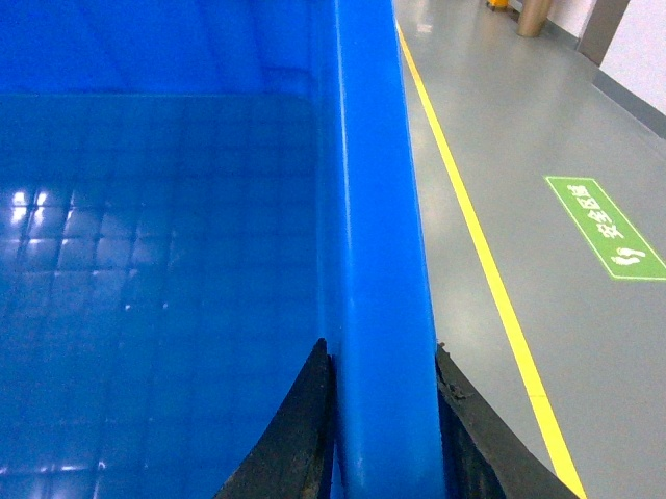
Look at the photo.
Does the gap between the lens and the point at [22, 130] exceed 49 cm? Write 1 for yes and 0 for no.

0

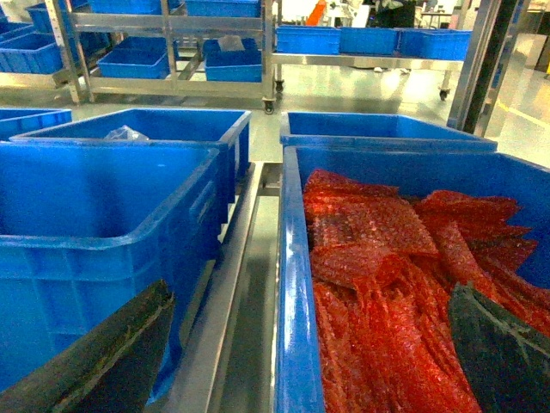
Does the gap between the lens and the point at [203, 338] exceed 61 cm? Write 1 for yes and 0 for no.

0

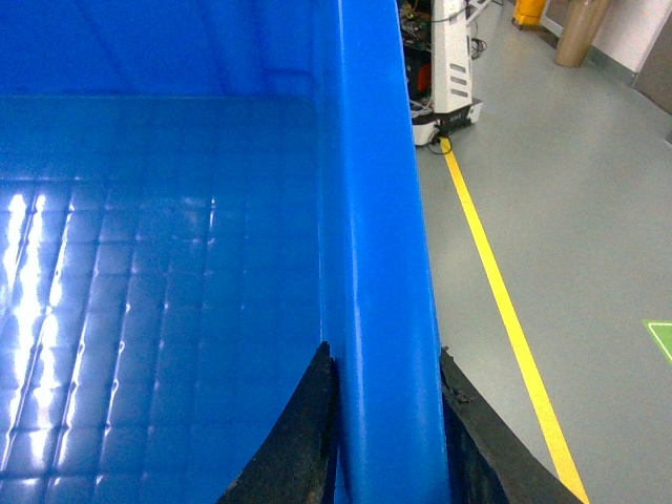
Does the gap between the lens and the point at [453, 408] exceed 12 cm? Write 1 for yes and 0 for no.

0

